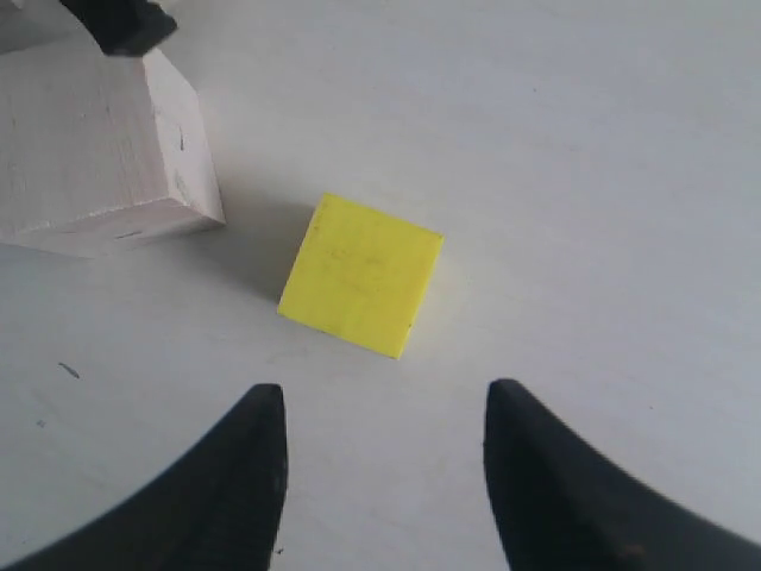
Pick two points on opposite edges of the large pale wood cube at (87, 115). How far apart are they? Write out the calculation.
True size ≈ 10.6 cm
Opposite edges: (71, 40), (116, 249)
Size in pixels = √((116 - 71)² + (249 - 40)²) = 214 px
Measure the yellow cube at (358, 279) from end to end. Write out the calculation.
True size ≈ 5.9 cm
Opposite edges: (337, 336), (383, 213)
Size in pixels = √((383 - 337)² + (336 - 213)²) = 131 px
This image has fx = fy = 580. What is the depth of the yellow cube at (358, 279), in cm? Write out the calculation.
Depth = focal length · true size / size in pixels = 580 · 5.9 / 131 = 26.1 cm
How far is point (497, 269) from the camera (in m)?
0.32
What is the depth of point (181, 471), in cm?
8.3
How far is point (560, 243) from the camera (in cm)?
32.0
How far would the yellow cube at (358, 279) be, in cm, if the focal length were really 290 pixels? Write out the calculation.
Depth = focal length · true size / size in pixels = 290 · 5.9 / 131 = 13.1 cm
